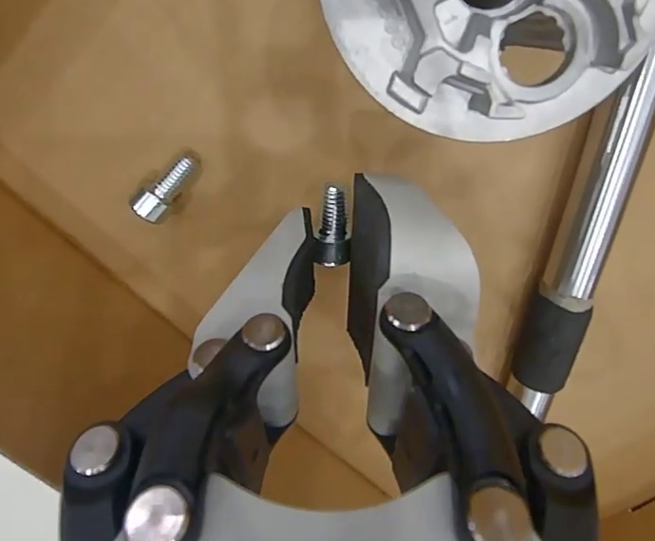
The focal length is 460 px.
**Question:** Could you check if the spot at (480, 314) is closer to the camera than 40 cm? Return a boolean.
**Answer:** true

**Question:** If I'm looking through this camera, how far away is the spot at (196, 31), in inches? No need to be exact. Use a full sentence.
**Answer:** The spot at (196, 31) lies at roughly 5 in from the camera.

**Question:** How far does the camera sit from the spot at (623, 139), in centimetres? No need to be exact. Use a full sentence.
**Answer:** From the lens, the spot at (623, 139) is about 12 cm away.

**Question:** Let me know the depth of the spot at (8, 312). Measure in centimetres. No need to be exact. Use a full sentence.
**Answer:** The estimated depth of the spot at (8, 312) from the camera is 13 cm.

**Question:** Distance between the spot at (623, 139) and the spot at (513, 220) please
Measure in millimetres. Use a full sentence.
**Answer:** The actual distance between the spot at (623, 139) and the spot at (513, 220) is close to 40 mm.

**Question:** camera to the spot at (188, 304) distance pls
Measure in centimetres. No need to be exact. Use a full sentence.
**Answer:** From the lens, the spot at (188, 304) is about 17 cm away.

